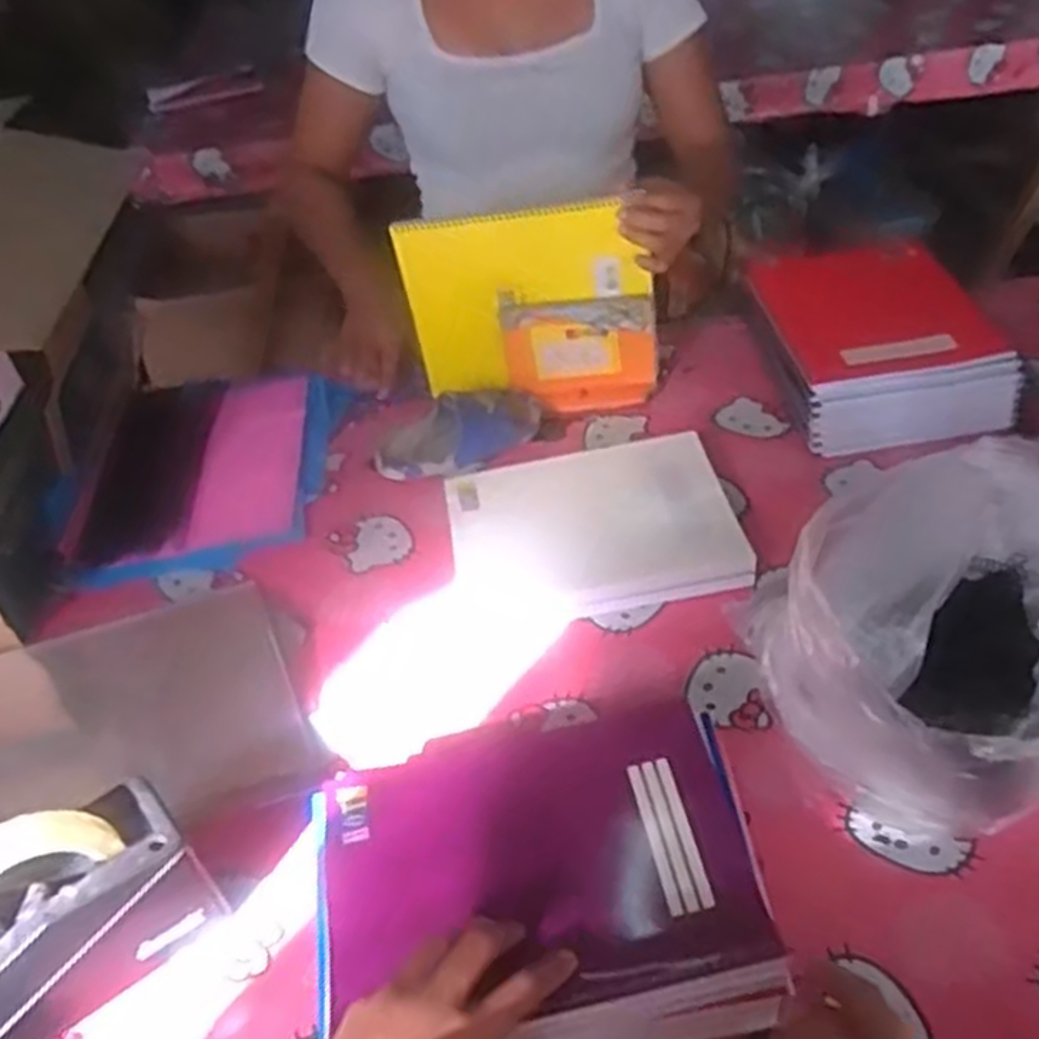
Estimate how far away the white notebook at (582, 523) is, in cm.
92.1
